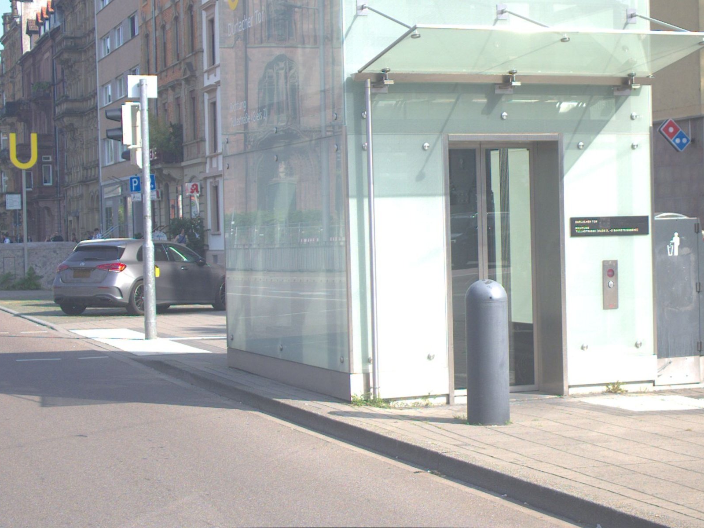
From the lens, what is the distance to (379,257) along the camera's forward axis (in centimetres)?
1186

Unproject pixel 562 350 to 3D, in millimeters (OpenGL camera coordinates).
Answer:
(1767, -718, -12703)

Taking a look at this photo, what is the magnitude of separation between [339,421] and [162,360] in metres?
7.13

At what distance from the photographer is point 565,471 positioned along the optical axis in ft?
30.4

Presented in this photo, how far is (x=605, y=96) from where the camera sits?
40.3 feet

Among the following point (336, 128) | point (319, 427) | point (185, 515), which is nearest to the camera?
point (185, 515)

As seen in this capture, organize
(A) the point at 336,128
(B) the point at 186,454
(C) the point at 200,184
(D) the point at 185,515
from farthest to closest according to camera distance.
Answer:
(C) the point at 200,184 > (A) the point at 336,128 > (B) the point at 186,454 > (D) the point at 185,515

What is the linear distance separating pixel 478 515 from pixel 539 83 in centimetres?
478

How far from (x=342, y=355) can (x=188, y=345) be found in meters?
8.90

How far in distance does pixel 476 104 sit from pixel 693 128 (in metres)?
17.3

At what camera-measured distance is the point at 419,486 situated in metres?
9.39

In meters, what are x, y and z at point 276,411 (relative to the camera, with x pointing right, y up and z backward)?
(-0.62, -1.21, -12.39)

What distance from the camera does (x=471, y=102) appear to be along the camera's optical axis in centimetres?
1211

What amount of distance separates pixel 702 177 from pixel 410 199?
17.4 m

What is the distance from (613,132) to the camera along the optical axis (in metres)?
12.6

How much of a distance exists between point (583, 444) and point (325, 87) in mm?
3877

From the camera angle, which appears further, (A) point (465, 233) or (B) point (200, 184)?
(B) point (200, 184)

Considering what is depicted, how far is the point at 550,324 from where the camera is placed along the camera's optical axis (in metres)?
12.8

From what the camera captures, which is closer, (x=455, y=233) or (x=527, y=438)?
(x=527, y=438)

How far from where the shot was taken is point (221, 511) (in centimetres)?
859

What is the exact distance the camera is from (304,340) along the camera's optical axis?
13.2 metres

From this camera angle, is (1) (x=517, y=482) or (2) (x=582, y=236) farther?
(2) (x=582, y=236)

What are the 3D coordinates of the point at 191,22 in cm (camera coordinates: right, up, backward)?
(-742, 1108, -6957)
